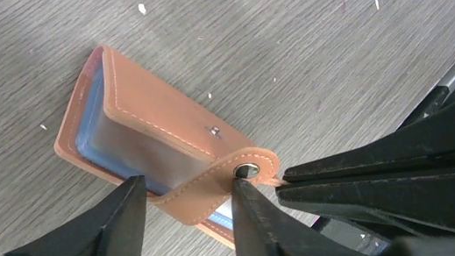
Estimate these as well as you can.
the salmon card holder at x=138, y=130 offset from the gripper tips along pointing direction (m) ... 0.007
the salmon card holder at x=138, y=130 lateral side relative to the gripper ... left
